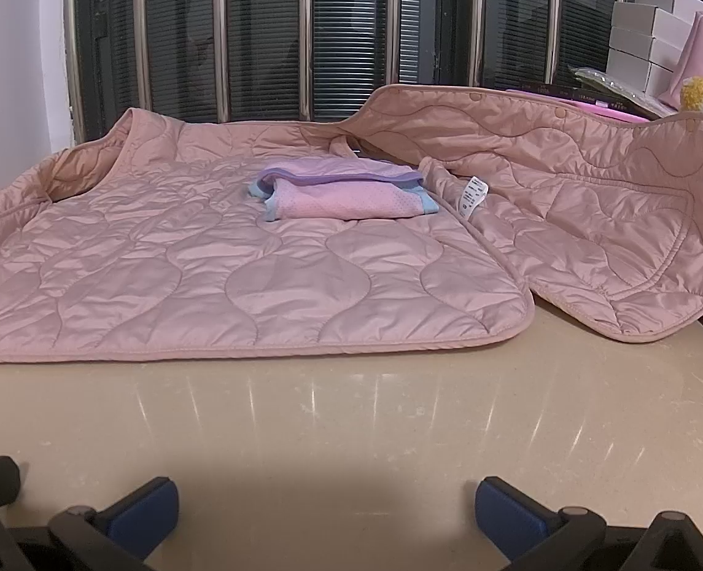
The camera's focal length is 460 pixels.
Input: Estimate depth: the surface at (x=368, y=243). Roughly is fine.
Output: The surface at (x=368, y=243) sits about 33 cm away.
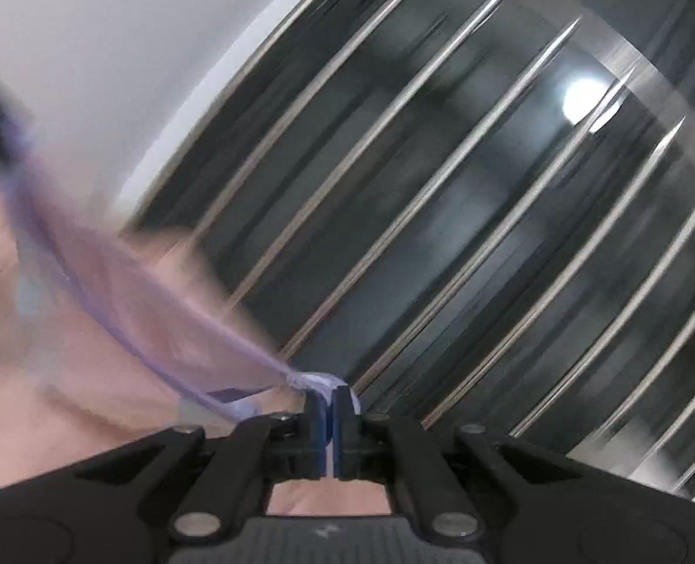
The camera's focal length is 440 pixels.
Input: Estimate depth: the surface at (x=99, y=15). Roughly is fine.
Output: The surface at (x=99, y=15) sits about 50 cm away.
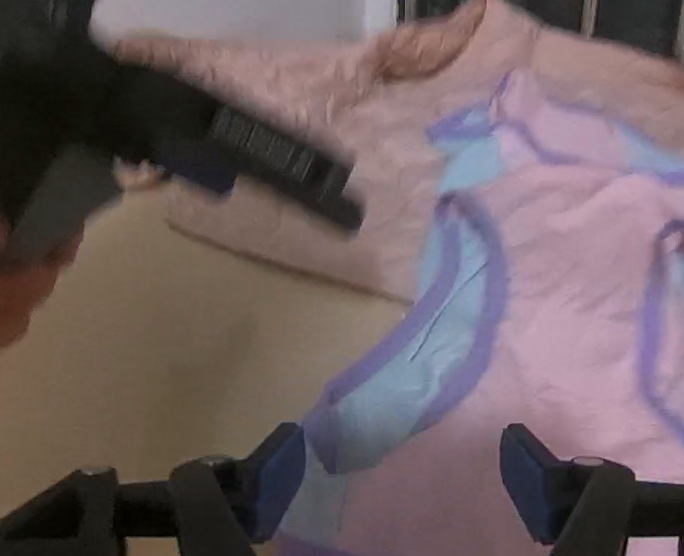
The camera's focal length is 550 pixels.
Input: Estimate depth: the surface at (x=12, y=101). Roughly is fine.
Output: The surface at (x=12, y=101) sits about 13 cm away.
